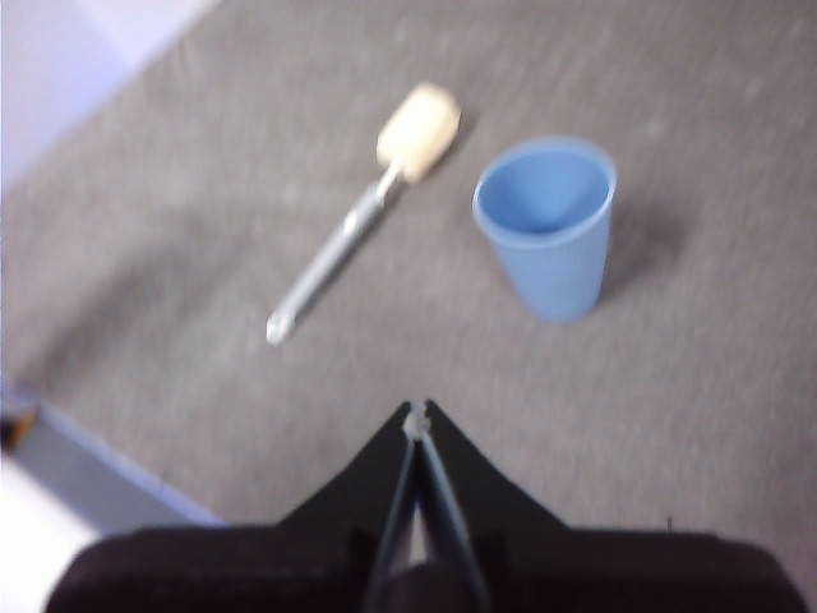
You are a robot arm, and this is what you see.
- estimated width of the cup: 7.8 cm.
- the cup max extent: 11.4 cm.
